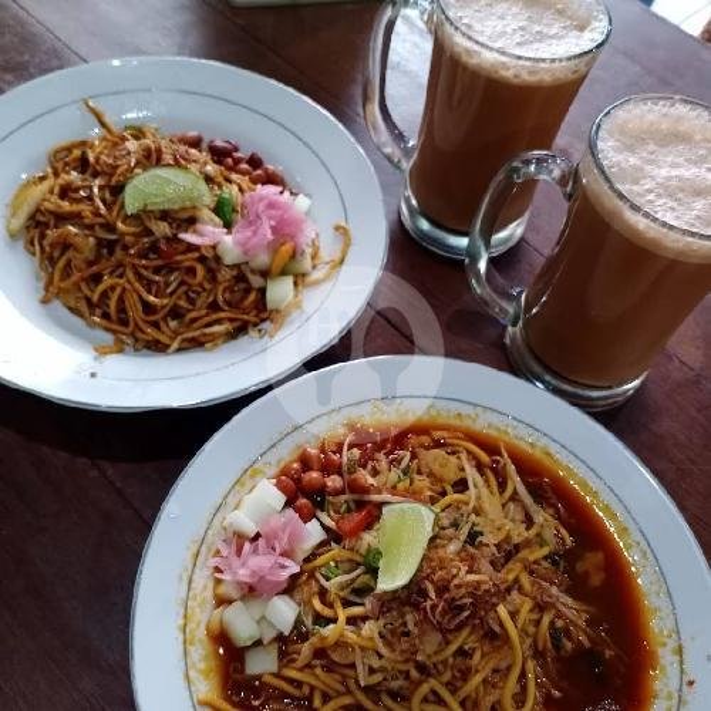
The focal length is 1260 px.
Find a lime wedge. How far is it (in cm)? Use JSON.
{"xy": [403, 542], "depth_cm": 51.3}
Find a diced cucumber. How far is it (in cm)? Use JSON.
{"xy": [262, 502], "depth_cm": 51.8}
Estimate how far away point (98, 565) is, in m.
0.518
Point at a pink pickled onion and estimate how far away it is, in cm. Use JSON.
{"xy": [262, 555], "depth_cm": 50.5}
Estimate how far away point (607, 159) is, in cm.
53.5
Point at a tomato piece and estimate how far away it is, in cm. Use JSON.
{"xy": [357, 521], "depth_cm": 52.8}
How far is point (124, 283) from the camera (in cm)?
61.4
